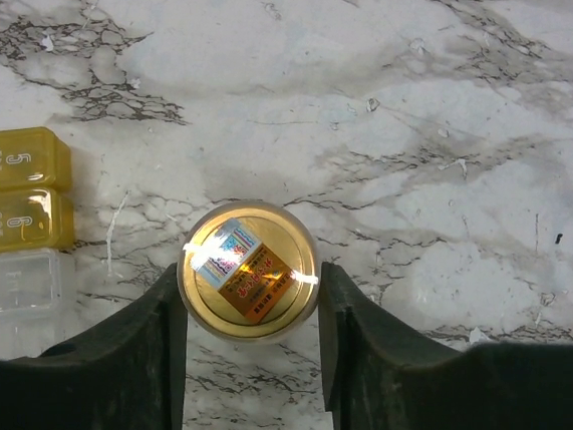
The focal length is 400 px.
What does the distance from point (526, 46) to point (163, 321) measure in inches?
9.76

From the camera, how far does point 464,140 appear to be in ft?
0.717

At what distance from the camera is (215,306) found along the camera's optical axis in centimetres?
10.7

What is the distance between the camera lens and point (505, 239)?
0.210m

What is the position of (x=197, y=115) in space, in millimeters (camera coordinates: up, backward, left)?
(54, -214, 48)

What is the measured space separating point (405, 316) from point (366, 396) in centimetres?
13.9

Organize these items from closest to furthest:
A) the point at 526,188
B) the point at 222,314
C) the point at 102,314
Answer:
the point at 222,314 < the point at 102,314 < the point at 526,188

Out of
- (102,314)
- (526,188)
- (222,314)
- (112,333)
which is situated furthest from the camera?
(526,188)

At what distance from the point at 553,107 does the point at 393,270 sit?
0.131 m

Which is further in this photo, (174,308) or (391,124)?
(391,124)

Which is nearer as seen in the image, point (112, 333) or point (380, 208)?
point (112, 333)

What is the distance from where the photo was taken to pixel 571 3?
23.7 centimetres

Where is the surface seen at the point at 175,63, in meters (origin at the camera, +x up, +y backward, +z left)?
(0.084, -0.218, 0.062)

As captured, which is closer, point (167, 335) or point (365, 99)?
point (167, 335)

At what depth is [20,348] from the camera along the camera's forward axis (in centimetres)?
18.8

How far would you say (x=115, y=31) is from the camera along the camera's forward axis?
0.220 metres

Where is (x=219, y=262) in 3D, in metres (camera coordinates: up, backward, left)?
(-0.013, -0.108, 0.018)

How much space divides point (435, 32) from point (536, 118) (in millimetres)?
75

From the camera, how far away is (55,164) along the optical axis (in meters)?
0.182

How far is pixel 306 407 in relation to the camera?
19.1 cm

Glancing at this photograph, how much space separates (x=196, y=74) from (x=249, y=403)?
175 millimetres

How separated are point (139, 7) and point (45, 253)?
0.480ft

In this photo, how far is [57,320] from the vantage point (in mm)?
191
